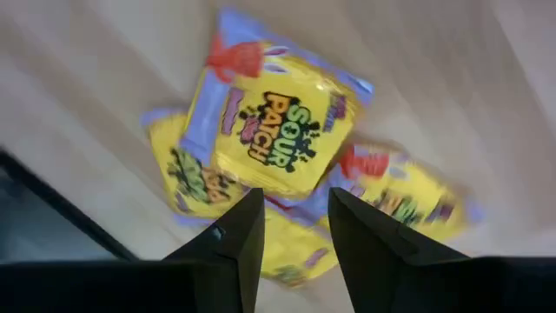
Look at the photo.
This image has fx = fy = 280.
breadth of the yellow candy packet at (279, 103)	7.6 centimeters
